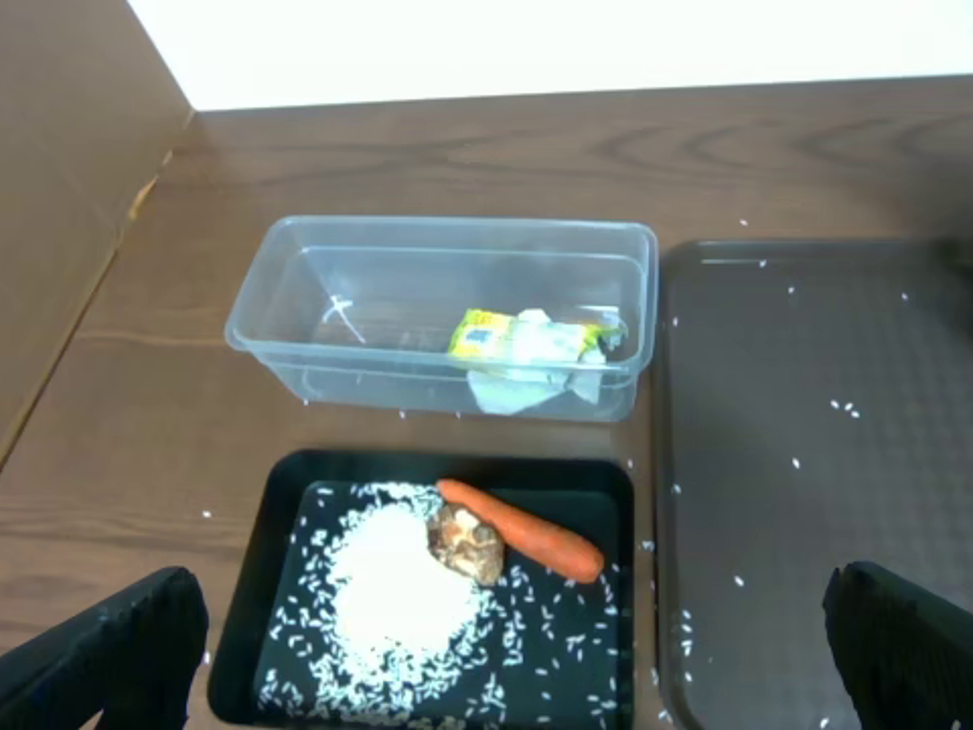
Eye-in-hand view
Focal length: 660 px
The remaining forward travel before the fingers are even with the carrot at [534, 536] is 28.8 centimetres.
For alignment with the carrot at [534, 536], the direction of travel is right.
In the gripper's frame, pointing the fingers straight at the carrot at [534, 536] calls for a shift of 1.1 centimetres right and 23.5 centimetres down.
